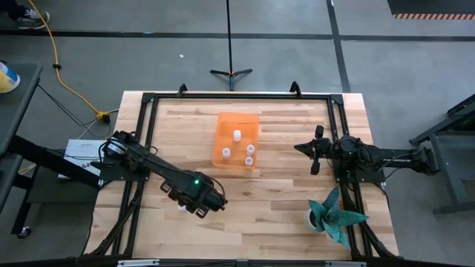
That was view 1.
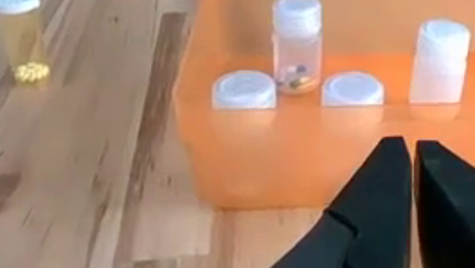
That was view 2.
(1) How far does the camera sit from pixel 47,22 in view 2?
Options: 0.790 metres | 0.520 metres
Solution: 0.520 metres
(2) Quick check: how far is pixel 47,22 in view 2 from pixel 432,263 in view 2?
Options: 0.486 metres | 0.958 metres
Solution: 0.486 metres
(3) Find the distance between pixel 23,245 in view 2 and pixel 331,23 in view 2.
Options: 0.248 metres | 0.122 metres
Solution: 0.248 metres
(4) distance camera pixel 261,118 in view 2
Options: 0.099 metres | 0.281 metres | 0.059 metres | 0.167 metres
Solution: 0.281 metres
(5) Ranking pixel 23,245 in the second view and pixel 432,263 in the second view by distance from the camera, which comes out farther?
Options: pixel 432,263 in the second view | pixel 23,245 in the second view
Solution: pixel 23,245 in the second view
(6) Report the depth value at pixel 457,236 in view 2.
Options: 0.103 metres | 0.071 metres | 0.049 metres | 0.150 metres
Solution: 0.071 metres
